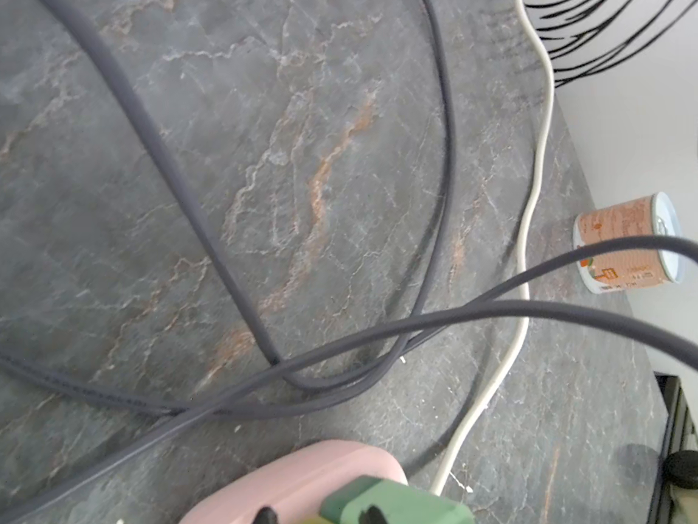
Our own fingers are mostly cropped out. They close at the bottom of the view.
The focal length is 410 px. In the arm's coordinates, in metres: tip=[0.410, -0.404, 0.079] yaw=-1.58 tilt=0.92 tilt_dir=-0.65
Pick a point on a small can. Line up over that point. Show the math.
Small can: pixel (635, 268)
Spot straight below the gripper: (204, 474)
Error right in the image ≈ 0.355 m
Error up in the image ≈ 0.119 m
Image right, in the arm's axes = (cos(yaw), sin(yaw)) = (cos(-1.58), sin(-1.58)) = (-0.009, -1.000)
Image up, in the arm's axes = (-sin(yaw), cos(yaw)) = (1.000, -0.009)
Move = error right × image right + error up × image up = 0.355 × (-0.009, -1.000) + 0.119 × (1.000, -0.009) = (0.116, -0.356) m
Target = tip + move = (0.410, -0.404) + (0.116, -0.356) = (0.526, -0.760) m
Length of the move = √(0.116² + (-0.356)²) = 0.374 m
Lined up before moving (within 0.02 m)? 0.374 ≥ 0.02, so no
